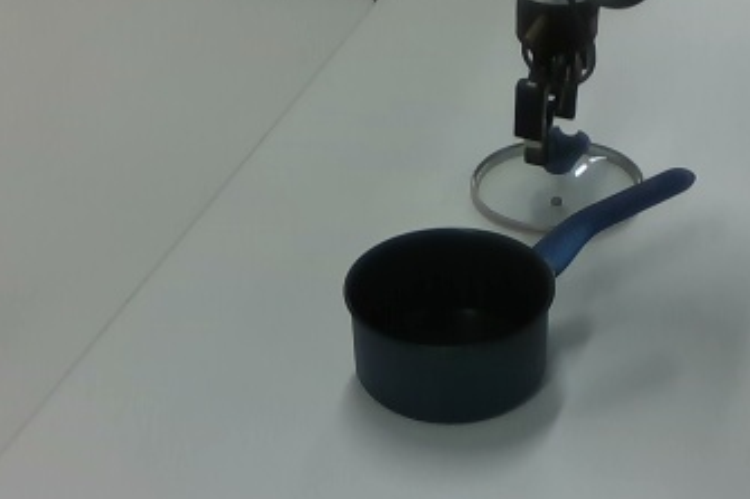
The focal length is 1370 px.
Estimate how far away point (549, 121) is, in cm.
126.4
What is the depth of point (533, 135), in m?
1.25
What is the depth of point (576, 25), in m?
1.21
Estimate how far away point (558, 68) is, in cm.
124.8
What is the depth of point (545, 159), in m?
1.30
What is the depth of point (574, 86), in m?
1.33
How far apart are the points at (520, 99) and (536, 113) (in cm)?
1.9
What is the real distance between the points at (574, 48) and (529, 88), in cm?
5.4
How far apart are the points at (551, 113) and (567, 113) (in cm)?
10.0
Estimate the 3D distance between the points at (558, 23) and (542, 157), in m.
0.14
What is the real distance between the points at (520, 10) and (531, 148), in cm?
13.4
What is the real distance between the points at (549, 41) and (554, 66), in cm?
2.6
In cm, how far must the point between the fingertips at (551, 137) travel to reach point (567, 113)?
4.0
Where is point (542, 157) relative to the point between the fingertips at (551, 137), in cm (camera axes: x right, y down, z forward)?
-1.5, 2.4, -4.1
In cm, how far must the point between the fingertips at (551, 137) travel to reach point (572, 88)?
5.2
